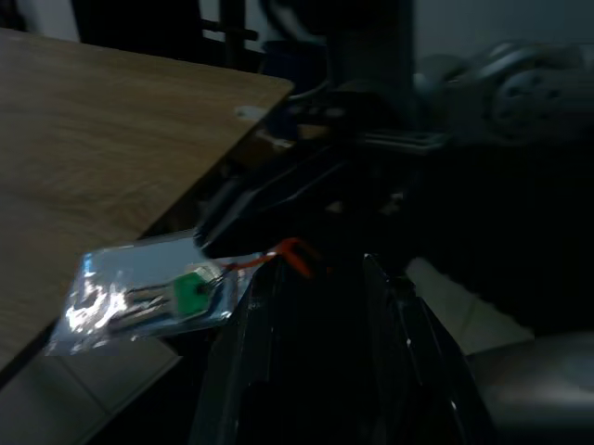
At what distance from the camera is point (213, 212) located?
0.471 feet

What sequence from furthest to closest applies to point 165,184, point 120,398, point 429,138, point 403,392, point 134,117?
point 120,398, point 134,117, point 165,184, point 429,138, point 403,392

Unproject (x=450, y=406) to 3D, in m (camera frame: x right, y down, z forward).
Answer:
(0.026, 0.031, 0.063)

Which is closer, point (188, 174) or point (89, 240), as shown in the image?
point (89, 240)

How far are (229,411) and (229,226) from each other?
7.9cm

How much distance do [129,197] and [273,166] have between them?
0.558 ft

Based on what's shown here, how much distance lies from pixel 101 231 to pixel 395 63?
0.663 feet

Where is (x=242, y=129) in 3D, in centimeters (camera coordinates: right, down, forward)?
(-5.8, -9.7, 39.4)

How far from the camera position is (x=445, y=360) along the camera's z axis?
7.1 cm

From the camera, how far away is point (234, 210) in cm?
13.8

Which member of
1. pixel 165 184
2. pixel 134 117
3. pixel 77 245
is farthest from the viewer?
pixel 134 117

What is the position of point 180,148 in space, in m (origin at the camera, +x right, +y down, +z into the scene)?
(-0.108, -0.067, 0.346)

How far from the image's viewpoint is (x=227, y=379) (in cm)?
6.7

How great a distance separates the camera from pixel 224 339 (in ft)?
0.25

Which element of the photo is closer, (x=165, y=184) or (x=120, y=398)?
(x=165, y=184)

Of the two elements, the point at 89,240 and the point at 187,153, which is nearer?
the point at 89,240

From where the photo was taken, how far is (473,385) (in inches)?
2.62

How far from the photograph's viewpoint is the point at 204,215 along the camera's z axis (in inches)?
5.68

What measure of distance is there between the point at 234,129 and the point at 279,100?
10.5 cm

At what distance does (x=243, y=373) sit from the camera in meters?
0.07

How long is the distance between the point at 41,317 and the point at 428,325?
18.4 cm

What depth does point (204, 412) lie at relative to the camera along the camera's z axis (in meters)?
0.06

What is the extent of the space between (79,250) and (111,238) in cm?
2.0
